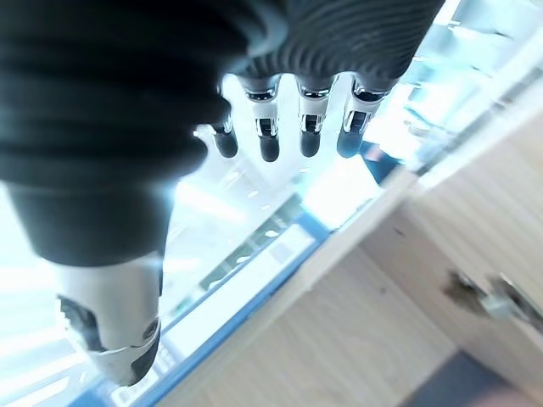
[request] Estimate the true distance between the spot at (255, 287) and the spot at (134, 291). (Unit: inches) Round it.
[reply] 8 inches
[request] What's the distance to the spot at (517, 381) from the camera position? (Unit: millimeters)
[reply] 347 millimeters
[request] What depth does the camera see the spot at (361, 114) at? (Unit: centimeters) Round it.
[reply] 14 centimeters
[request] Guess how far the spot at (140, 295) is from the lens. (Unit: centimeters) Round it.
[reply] 8 centimeters
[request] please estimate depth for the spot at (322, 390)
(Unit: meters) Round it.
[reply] 0.56 meters
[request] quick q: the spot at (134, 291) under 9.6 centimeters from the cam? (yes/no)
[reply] yes
